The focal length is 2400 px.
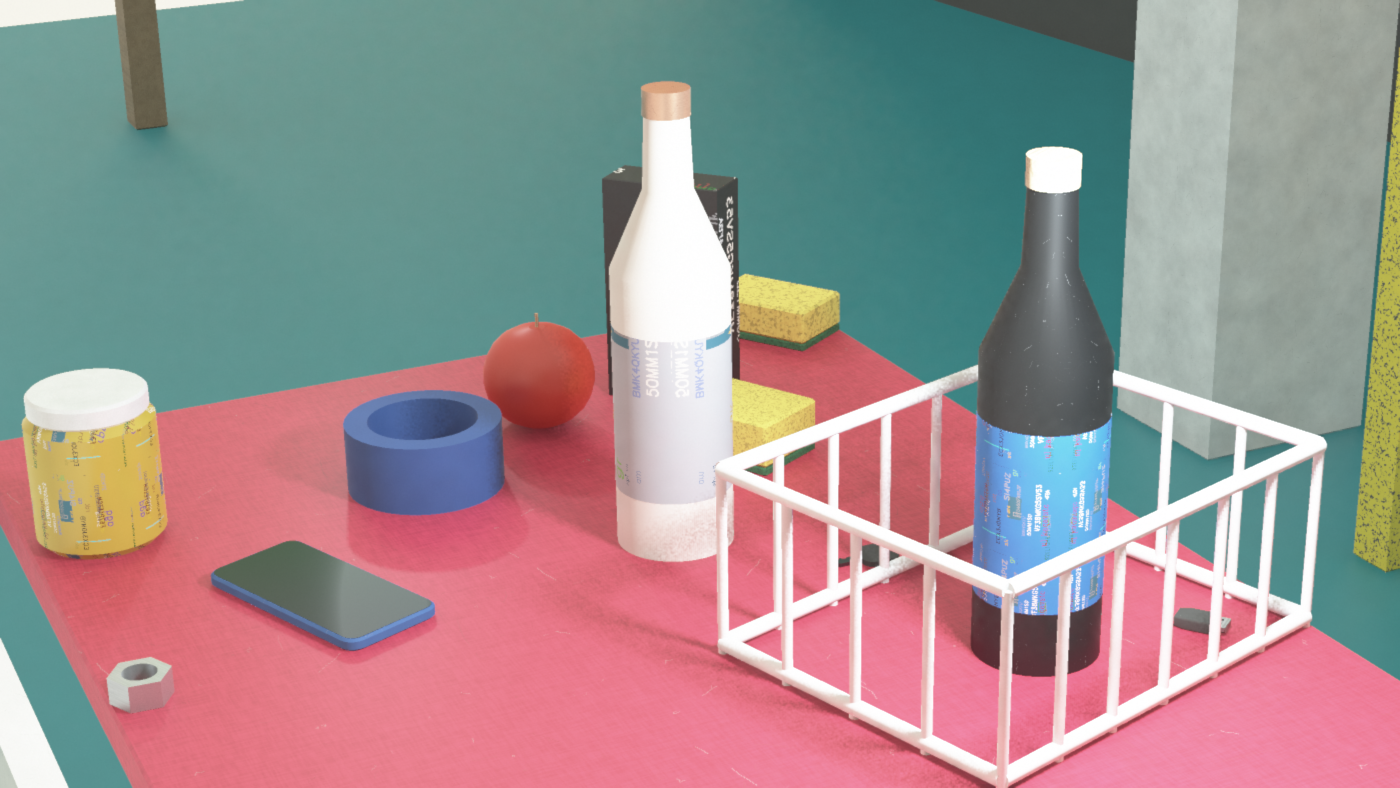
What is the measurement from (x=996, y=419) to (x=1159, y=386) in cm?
17.8

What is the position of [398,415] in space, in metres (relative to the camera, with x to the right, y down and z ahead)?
(-0.211, 0.015, 1.675)

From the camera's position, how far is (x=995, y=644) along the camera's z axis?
1.388m

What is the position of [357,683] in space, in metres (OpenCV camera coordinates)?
(-0.199, 0.168, 1.391)

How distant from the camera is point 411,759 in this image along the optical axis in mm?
1309

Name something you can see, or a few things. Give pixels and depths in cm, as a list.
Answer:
- bottle (1043,433): 132.8 cm

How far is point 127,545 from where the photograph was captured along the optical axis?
5.092 ft

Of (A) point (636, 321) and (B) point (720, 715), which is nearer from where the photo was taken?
(B) point (720, 715)

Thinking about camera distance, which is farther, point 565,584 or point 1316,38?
point 1316,38

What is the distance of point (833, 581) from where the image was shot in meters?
1.467

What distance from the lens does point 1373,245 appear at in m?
3.202

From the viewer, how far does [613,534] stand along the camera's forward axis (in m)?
1.576

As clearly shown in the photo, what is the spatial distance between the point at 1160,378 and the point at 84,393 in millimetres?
2004

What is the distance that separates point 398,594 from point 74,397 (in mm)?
253

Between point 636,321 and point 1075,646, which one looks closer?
point 1075,646

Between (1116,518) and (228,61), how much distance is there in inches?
162.92

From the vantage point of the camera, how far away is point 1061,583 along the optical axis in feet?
4.121

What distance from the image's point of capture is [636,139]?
4742mm
